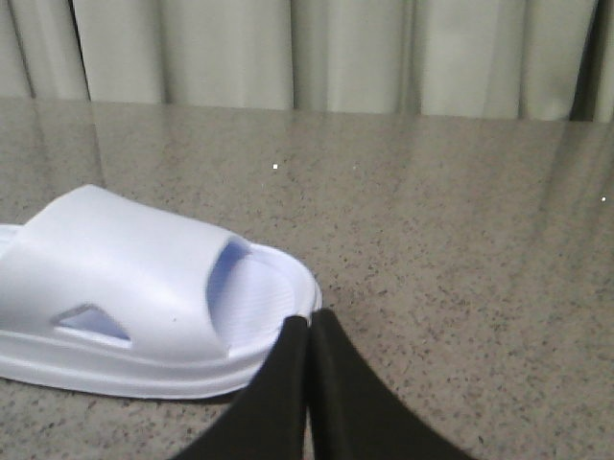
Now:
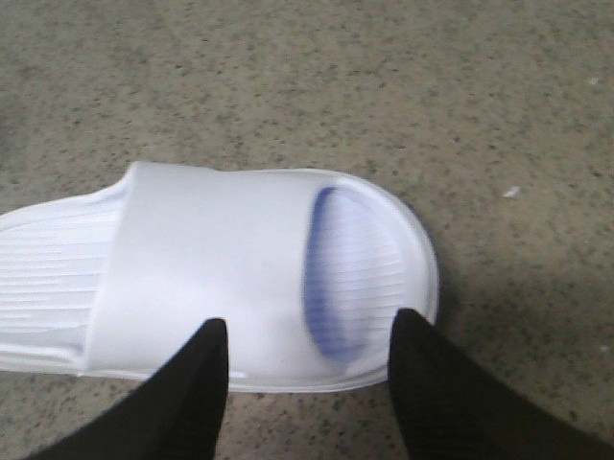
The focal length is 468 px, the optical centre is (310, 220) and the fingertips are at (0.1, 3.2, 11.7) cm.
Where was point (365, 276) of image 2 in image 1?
[260, 309]
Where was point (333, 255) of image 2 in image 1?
[237, 292]
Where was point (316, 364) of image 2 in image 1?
[205, 329]
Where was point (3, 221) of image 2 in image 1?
out of view
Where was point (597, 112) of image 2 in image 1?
[443, 260]
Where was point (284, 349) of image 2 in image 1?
[179, 310]
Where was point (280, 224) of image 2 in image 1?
[195, 248]
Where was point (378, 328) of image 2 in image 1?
[263, 336]
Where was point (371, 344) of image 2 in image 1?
[255, 340]
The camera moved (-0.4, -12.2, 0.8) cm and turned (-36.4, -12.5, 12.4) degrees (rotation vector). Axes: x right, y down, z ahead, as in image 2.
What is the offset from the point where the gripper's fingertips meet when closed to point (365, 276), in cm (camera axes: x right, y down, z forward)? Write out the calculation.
In image 1: (260, 309)
Lens distortion: small
Corrected for the turn = (260, 309) rotated by (36.4, 12.5, -12.4) degrees = (352, -6)
Parallax in y = -6 - 276 = -282 px
Pixels from centre = -6 - 220 = -226 px
Depth = (focal length × move down - pixels from centre × move ahead) / parallax = (468 × (-12.2) - (-226) × 0.8) / (-282) = (-5709.6 - (-180.8)) / (-282) = -5528.8 / (-282) = 19.6 cm
Right of the camera = (x - centre x) × depth / focal length = (365 - 310) × 19.6 / 468 = 2.3 cm
Down from the camera = (y - centre y) × depth / focal length = (276 - 220) × 19.6 / 468 = 2.3 cm
From the fingertips = (right, down, depth) - fingertips = (2.3, 2.3, 19.6) - (0.1, 3.2, 11.7) = (2.2, -0.9, 7.9) cm
Would closing now pinch that exact spot? no
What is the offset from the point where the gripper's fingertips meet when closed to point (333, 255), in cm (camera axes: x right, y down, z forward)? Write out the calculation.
In image 1: (237, 292)
Lens distortion: small
Corrected for the turn = (237, 292) rotated by (36.4, 12.5, -12.4) degrees = (324, -19)
Parallax in y = -19 - 255 = -274 px
Pixels from centre = -19 - 220 = -239 px
Depth = (focal length × move down - pixels from centre × move ahead) / parallax = (468 × (-12.2) - (-239) × 0.8) / (-274) = (-5709.6 - (-191.2)) / (-274) = -5518.4 / (-274) = 20.1 cm
Right of the camera = (x - centre x) × depth / focal length = (333 - 310) × 20.1 / 468 = 1.0 cm
Down from the camera = (y - centre y) × depth / focal length = (255 - 220) × 20.1 / 468 = 1.5 cm
From the fingertips = (right, down, depth) - fingertips = (1.0, 1.5, 20.1) - (0.1, 3.2, 11.7) = (0.9, -1.7, 8.4) cm
Would closing now pinch that exact spot? no
